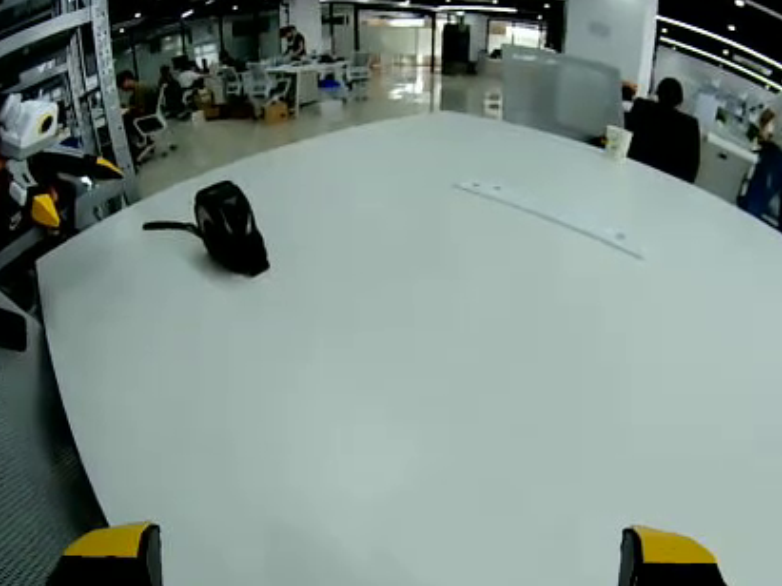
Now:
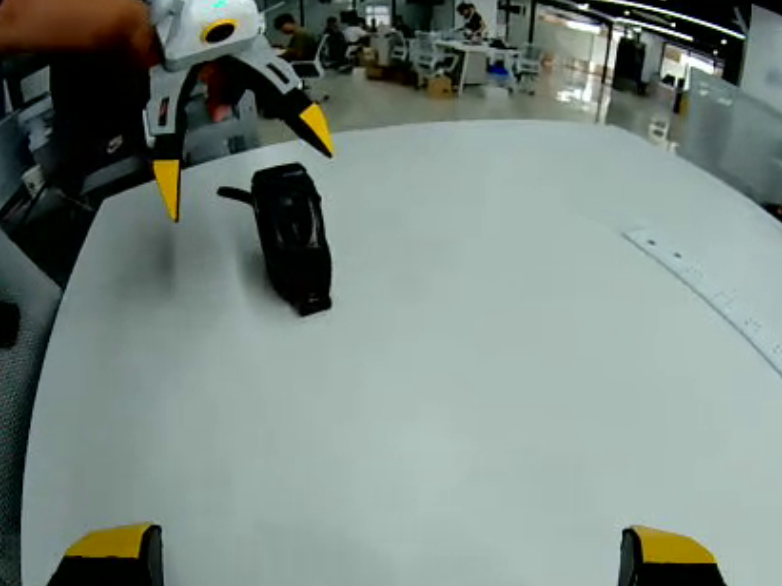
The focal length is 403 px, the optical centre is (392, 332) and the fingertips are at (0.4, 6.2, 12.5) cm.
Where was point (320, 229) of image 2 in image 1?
[252, 221]
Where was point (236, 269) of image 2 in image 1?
[188, 266]
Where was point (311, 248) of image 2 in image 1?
[249, 234]
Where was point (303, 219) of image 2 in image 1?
[243, 213]
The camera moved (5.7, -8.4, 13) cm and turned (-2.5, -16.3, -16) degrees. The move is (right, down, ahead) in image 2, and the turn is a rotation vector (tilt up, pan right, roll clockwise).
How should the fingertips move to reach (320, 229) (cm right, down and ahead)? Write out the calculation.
Same point in image 1: (252, 221)
Lens distortion: too large to triangulate
Depth by eye ≈ 27.4 cm
Right of the camera ≈ -5.0 cm
Down from the camera ≈ -7.2 cm
From the fingertips = (right, down, depth) - fingertips = (-5.0, -7.2, 27.4) - (0.4, 6.2, 12.5) = (-5.4, -13.4, 14.9) cm
Between the fingers? no
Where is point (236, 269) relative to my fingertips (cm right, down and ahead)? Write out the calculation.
Same point in image 1: (188, 266)
Lens distortion: too large to triangulate
Depth by eye ≈ 32.4 cm
Right of the camera ≈ -13.3 cm
Down from the camera ≈ -5.4 cm
From the fingertips = (right, down, depth) - fingertips = (-13.3, -5.4, 32.4) - (0.4, 6.2, 12.5) = (-13.7, -11.6, 19.9) cm
Between the fingers? no
